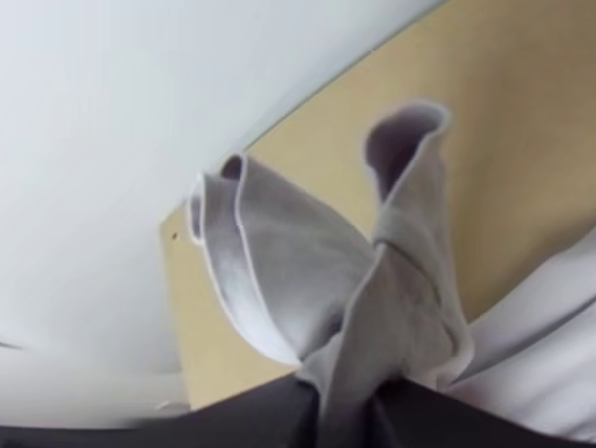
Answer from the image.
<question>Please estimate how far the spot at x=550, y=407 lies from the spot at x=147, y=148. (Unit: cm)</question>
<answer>37.5 cm</answer>
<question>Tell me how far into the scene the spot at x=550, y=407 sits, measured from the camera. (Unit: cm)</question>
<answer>22.2 cm</answer>
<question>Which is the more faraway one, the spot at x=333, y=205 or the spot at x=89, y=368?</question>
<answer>the spot at x=89, y=368</answer>
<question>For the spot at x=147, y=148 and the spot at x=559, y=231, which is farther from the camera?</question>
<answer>the spot at x=147, y=148</answer>
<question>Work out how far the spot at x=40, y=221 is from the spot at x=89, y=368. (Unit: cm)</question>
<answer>46.4 cm</answer>
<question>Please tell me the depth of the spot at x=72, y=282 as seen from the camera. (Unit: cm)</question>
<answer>54.3 cm</answer>
